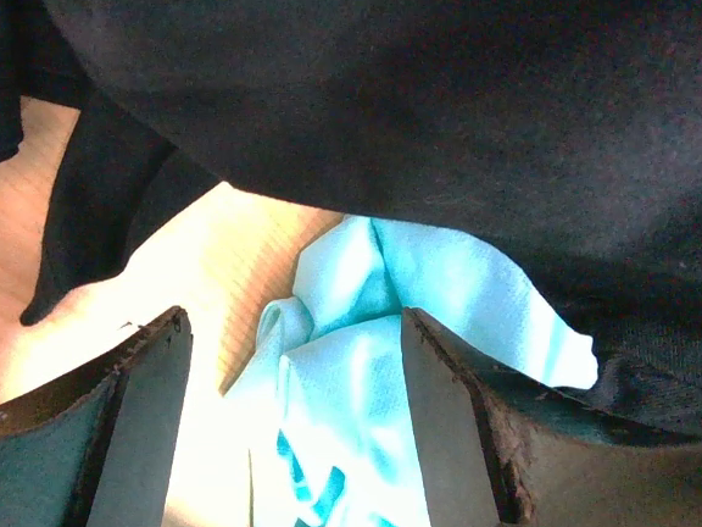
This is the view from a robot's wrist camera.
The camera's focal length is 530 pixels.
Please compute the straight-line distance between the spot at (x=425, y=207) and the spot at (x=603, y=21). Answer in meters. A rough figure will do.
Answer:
0.05 m.
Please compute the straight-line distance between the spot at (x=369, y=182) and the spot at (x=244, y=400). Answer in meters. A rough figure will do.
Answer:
0.11 m.
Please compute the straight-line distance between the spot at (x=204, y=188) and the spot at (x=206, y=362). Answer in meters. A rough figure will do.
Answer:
0.07 m.
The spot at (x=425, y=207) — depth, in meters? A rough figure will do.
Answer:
0.11 m.
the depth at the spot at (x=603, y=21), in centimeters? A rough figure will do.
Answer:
6 cm.
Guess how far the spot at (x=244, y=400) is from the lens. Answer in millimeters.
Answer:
195 mm.
